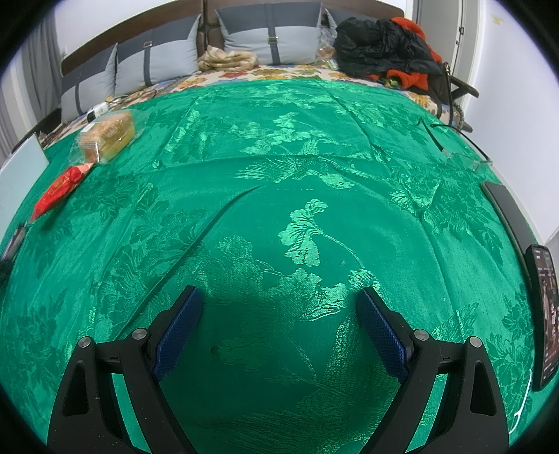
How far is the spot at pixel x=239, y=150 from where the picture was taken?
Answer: Approx. 8.0 in.
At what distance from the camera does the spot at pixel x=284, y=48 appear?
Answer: Approx. 32.2 in.
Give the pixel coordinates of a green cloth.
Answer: x=314, y=174
